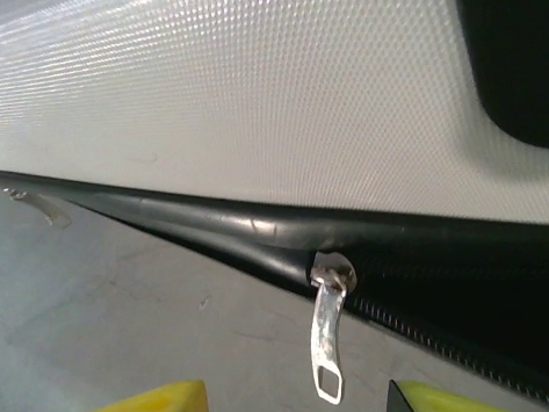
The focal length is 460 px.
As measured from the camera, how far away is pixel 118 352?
310 mm

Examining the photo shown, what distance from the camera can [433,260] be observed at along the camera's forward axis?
10.3 cm

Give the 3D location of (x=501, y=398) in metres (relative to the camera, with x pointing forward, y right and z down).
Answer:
(0.189, 0.099, 0.084)

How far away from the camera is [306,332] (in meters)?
0.246

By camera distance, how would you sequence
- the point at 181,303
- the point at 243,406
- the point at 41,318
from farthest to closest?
the point at 41,318
the point at 181,303
the point at 243,406

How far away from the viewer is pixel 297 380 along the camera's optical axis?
238 mm

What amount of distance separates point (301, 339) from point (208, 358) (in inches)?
2.48

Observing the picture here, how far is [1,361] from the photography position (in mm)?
371

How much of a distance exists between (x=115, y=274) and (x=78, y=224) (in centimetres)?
7.3

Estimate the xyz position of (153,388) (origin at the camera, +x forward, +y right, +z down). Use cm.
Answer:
(28.4, -7.6, 11.5)

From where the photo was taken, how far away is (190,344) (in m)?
0.282

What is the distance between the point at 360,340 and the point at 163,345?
134 millimetres

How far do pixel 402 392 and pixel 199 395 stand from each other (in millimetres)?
38

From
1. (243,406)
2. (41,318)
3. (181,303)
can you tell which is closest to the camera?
(243,406)

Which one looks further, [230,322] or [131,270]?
[131,270]

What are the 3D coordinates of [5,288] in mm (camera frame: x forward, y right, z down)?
(406, -239, 73)

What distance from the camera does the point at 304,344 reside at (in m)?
0.244

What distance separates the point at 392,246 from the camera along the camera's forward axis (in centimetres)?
10.6

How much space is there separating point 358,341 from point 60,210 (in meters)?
0.300

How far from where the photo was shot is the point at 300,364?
0.789 ft

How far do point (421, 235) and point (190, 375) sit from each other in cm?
21.5
